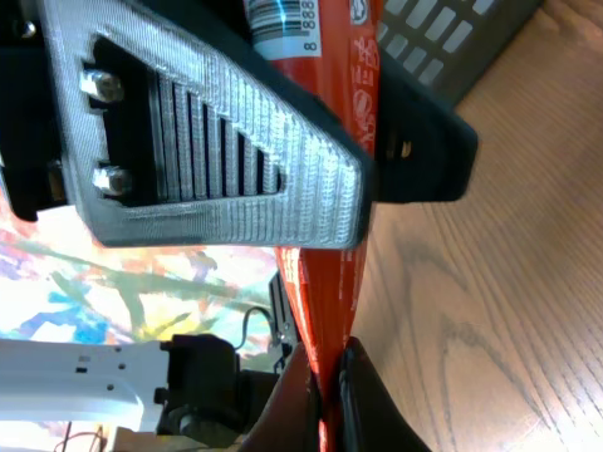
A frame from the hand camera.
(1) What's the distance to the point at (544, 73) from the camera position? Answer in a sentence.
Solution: The distance from the camera to the point at (544, 73) is 30.9 cm.
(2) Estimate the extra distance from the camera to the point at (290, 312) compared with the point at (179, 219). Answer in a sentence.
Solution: From the camera, the point at (290, 312) is more distant than the point at (179, 219) by 43.0 cm.
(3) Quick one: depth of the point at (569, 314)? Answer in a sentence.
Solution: The distance from the camera to the point at (569, 314) is 24.0 cm.
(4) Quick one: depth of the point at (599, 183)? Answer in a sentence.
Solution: The point at (599, 183) sits 24.7 cm from the camera.
